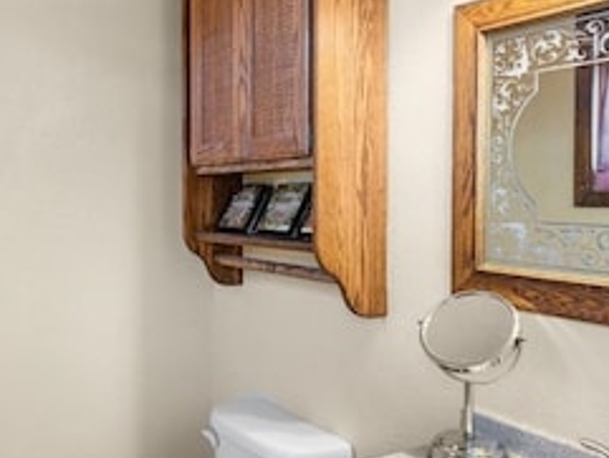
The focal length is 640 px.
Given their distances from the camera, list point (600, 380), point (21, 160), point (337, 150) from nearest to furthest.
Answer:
1. point (600, 380)
2. point (337, 150)
3. point (21, 160)

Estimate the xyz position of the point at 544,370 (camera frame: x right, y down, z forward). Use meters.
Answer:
(0.44, 0.26, 1.31)

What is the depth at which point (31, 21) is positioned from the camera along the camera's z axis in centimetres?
182

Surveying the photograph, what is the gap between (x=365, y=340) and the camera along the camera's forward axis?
5.46 ft

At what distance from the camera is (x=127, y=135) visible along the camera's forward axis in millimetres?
2037

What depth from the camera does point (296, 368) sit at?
1895 millimetres

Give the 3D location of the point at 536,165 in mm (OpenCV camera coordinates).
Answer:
(427, -124, 1300)

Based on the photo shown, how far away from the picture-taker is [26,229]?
1.85 metres

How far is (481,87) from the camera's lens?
53.9 inches

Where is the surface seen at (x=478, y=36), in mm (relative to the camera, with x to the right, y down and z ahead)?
(342, -396, 1369)

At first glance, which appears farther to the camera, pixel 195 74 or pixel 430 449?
pixel 195 74

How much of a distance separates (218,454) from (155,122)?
106 centimetres

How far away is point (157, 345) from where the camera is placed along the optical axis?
2133 millimetres

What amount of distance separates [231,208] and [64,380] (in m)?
0.75

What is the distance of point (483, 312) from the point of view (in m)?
1.34

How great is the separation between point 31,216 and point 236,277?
0.68 m

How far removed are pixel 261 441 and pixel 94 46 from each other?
1.28m

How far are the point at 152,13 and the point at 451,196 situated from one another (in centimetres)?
121

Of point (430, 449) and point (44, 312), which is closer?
point (430, 449)

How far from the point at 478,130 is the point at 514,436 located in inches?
24.0

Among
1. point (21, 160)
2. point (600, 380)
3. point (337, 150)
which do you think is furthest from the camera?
point (21, 160)

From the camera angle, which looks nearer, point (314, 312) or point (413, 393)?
point (413, 393)

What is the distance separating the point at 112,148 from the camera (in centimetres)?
201
